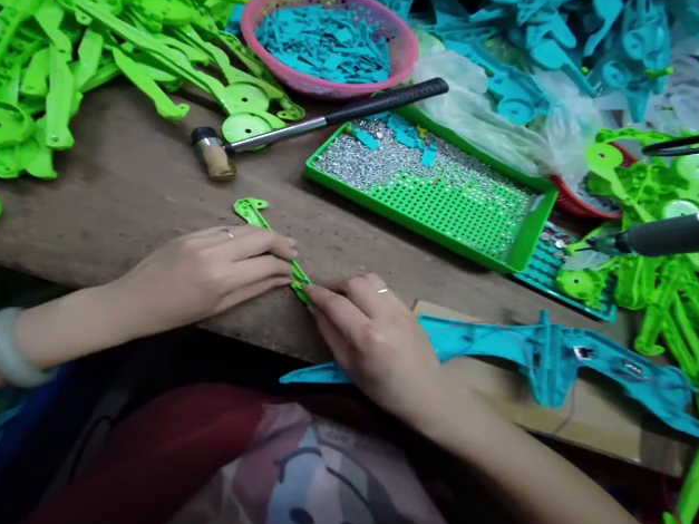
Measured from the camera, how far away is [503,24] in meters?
0.37

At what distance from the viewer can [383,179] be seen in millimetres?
343

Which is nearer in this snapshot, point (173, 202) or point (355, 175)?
point (173, 202)

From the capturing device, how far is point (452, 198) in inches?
14.41

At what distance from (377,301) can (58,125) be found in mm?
291

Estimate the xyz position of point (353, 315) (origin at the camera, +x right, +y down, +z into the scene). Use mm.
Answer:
(3, 45, 255)

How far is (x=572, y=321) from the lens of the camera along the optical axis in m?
0.41

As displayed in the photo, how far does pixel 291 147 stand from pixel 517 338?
316 mm

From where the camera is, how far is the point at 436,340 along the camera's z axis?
1.078 ft

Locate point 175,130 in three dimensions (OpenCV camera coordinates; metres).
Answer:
(-0.161, -0.159, 0.305)

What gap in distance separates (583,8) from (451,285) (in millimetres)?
503

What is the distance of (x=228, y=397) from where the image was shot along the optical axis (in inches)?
14.34

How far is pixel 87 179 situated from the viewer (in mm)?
283

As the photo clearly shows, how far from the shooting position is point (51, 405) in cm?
51.2

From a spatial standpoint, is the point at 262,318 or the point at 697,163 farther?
the point at 697,163

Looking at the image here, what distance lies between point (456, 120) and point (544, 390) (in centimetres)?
33.2

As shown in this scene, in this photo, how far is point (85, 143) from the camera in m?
0.28

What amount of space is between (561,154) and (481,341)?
0.826ft

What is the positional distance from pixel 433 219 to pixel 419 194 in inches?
1.45

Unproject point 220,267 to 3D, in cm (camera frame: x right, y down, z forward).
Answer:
(-8.5, 0.3, 24.0)
